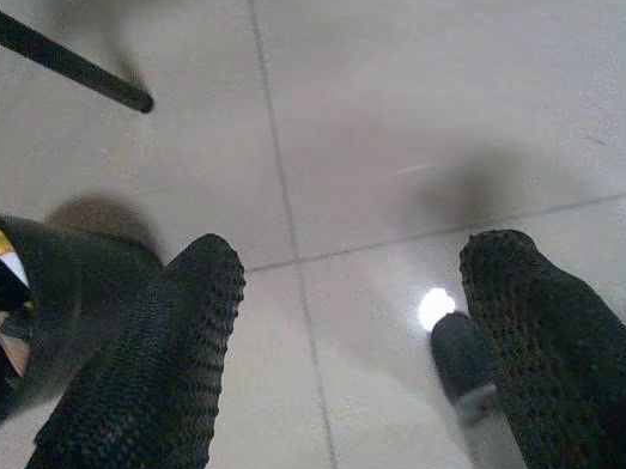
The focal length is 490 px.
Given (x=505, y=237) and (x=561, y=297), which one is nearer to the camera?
(x=561, y=297)

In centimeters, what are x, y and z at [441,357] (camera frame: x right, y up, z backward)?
(15.2, -14.6, -57.9)

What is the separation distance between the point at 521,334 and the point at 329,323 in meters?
0.567

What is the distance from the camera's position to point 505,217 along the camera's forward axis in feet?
1.875

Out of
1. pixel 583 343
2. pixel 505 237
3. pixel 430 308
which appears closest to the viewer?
pixel 583 343

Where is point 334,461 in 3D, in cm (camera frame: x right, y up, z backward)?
(2.8, -28.9, -62.4)

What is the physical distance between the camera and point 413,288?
602 millimetres

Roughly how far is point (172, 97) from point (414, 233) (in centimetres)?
41.4

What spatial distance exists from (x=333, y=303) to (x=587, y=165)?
1.121 feet

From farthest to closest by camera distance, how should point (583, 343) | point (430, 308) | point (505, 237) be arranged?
1. point (430, 308)
2. point (505, 237)
3. point (583, 343)

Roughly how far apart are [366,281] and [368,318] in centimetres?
4.7

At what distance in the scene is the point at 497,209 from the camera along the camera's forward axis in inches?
22.65

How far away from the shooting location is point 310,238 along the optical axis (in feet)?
2.131

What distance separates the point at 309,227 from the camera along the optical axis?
65.1 centimetres

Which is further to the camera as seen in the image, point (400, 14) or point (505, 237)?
point (400, 14)

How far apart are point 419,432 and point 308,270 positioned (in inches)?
9.43

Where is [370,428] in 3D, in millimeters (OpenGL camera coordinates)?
(72, -242, -609)

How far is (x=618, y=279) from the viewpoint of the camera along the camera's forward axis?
533mm

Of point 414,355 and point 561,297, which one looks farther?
point 414,355

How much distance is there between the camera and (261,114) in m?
0.679

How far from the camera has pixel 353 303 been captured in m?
0.625

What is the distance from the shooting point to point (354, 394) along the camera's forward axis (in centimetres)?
61.8

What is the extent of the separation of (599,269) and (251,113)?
18.82 inches
